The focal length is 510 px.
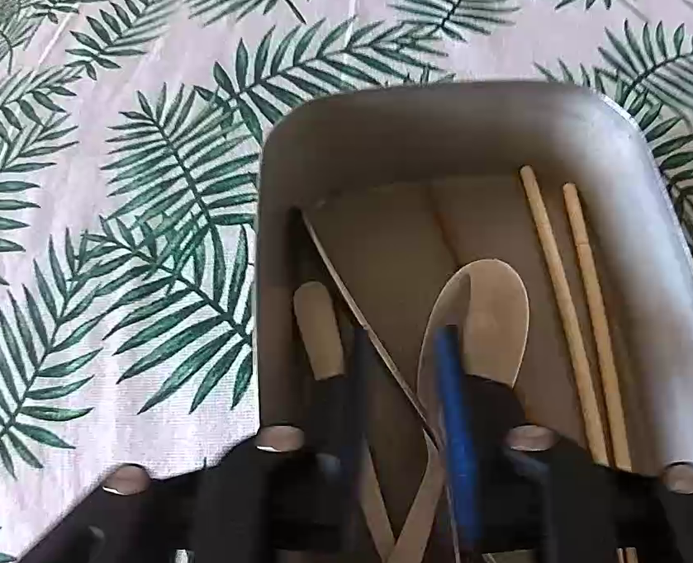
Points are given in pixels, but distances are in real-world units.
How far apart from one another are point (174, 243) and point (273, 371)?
90mm

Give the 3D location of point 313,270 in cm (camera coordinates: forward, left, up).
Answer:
(18.2, 1.2, 0.4)

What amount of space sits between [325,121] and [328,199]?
37 mm

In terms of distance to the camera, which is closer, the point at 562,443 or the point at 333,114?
the point at 562,443

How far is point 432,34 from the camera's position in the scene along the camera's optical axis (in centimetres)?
23.9

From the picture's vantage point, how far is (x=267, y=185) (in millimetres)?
148

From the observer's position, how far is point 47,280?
7.86 inches

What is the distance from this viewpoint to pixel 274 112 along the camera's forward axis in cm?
22.5

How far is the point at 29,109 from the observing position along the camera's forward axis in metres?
0.245

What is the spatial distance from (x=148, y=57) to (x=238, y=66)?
0.060 metres

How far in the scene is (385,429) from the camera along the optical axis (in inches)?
6.35

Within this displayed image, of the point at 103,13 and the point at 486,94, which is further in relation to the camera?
the point at 103,13

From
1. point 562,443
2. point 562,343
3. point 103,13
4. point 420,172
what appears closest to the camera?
point 562,443

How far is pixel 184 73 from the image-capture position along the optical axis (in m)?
0.242

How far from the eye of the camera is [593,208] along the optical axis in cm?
17.9

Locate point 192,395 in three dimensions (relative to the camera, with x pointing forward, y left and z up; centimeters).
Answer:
(17.5, 5.6, -4.2)

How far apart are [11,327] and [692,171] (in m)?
0.320

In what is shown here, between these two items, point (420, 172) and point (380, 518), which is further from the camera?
point (420, 172)

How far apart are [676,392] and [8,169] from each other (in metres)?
0.314

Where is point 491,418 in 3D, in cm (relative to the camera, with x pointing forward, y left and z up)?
(9.2, -2.7, -2.7)

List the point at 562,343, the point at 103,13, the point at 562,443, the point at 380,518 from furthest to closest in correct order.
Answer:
the point at 103,13, the point at 562,343, the point at 380,518, the point at 562,443

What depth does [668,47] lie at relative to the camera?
0.227m

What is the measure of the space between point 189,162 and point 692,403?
216mm
